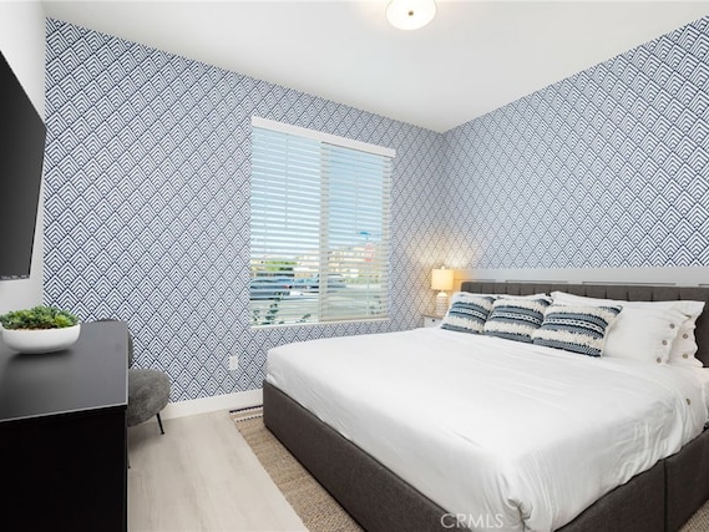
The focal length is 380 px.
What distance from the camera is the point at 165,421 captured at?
114 inches

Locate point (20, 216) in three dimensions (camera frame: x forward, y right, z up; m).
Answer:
(1.71, -1.50, 0.22)

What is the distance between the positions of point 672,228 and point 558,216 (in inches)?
33.1

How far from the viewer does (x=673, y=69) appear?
267 cm

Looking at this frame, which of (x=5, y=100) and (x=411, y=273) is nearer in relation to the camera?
(x=5, y=100)

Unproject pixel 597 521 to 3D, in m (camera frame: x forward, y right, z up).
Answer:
(1.25, 0.80, -0.84)

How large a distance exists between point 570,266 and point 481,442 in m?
2.60

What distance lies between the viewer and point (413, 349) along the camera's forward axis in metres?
2.54

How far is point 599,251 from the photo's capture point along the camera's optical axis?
309cm

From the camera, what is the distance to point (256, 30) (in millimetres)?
2704

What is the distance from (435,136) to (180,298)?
3338 mm

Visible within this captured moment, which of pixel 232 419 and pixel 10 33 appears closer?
pixel 10 33

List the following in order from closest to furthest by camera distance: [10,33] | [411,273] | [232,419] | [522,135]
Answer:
[10,33], [232,419], [522,135], [411,273]

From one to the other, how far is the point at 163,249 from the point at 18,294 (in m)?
1.01

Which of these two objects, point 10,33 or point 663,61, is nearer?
point 10,33

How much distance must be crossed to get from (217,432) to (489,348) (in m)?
2.00

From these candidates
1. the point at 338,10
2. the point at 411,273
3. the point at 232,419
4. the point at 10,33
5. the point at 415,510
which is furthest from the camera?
the point at 411,273

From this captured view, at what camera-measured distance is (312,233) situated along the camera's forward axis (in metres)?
3.73

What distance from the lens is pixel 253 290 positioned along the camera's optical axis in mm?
3384

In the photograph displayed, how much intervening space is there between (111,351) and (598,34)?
3.57 metres

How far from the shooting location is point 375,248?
4.16 metres

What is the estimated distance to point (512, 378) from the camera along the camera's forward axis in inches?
75.2

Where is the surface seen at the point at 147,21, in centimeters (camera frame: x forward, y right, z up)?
(262, -143, 169)
